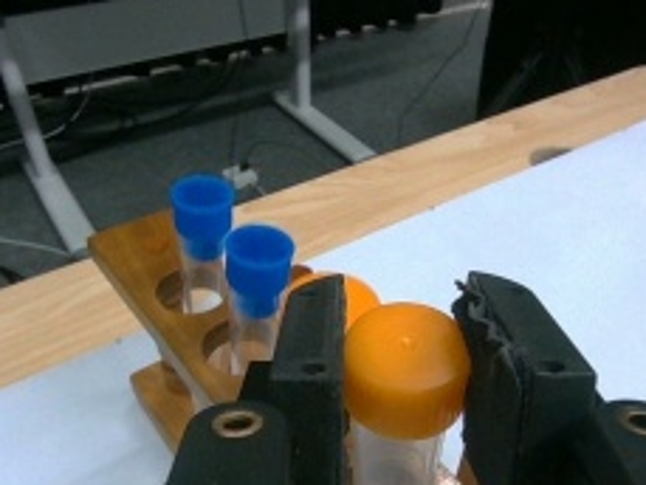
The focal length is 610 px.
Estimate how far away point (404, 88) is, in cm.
202.1
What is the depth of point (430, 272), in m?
0.334
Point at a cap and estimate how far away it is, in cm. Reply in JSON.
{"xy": [198, 193], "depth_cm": 16.2}
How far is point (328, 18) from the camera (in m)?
2.228
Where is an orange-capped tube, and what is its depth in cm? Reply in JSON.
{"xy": [407, 367], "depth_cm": 8.3}
